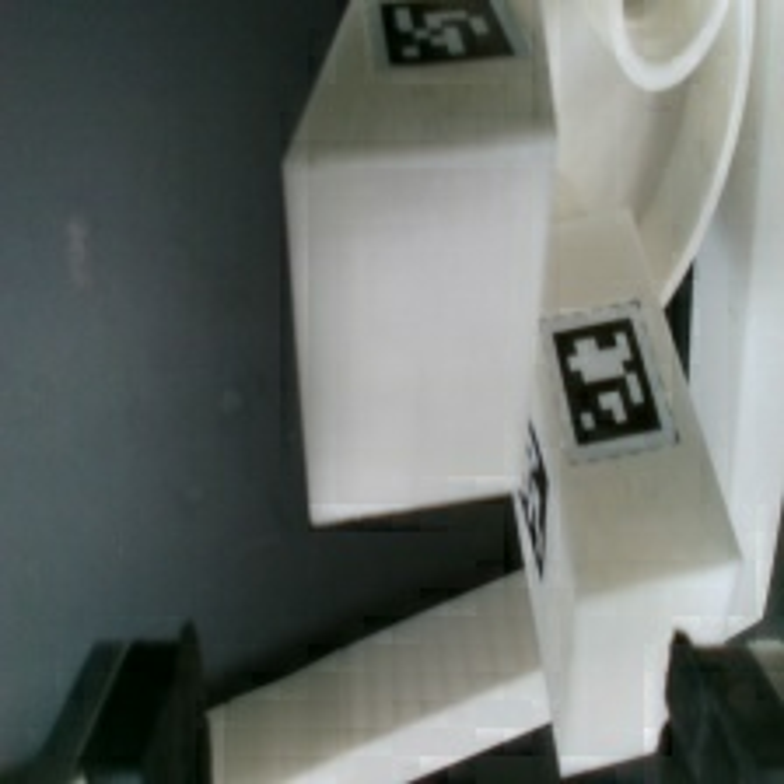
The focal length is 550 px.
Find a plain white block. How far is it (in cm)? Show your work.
Pixel: (418, 197)
Edges: (292, 262), (540, 262)
Apparent size = 540 - 292 = 248 px
Actual size ≈ 3.5 cm
Distance = focal length × actual size / apparent size = 550 × 3.5 / 248 = 7.8 cm
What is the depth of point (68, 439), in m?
0.197
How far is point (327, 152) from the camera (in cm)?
7.2
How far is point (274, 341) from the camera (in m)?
0.194
